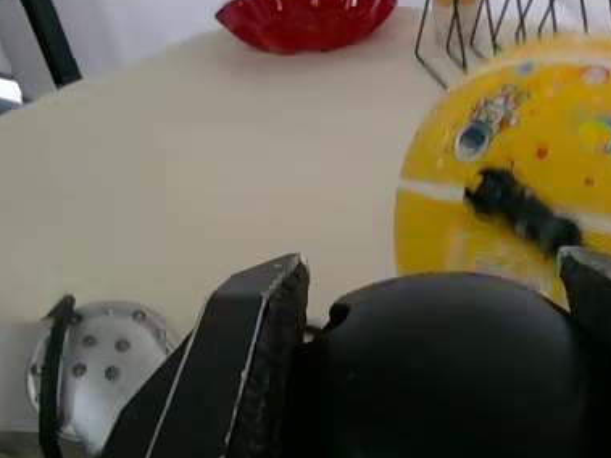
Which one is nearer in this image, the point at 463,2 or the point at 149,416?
the point at 149,416

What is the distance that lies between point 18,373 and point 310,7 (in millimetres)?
756

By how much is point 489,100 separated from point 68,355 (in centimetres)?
19.5

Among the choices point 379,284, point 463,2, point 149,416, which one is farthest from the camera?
point 463,2

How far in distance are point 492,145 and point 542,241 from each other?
1.97 inches

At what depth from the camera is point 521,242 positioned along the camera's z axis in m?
0.225

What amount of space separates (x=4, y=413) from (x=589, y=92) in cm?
25.1

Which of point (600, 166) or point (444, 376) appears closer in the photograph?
point (444, 376)

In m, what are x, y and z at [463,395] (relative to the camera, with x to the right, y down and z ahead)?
(0.017, 0.018, 0.068)

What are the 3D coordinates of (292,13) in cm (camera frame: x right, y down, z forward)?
(-1.7, -30.5, 90.4)

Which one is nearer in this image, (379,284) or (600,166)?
(379,284)

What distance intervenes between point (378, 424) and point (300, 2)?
35.78 inches

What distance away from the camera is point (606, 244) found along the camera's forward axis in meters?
0.213

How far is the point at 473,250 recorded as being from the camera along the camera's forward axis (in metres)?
0.241

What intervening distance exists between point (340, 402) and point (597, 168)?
182mm

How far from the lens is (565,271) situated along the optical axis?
0.091m

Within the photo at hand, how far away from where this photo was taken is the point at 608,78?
0.227 metres

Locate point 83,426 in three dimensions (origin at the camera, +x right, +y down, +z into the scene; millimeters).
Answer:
(-82, 73, 242)

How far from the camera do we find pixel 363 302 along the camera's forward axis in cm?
8.5

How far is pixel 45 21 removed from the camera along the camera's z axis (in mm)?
1513

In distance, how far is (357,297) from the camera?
0.287ft

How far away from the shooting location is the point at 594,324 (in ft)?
0.264

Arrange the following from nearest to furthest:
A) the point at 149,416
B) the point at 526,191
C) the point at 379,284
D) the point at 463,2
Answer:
the point at 149,416
the point at 379,284
the point at 526,191
the point at 463,2
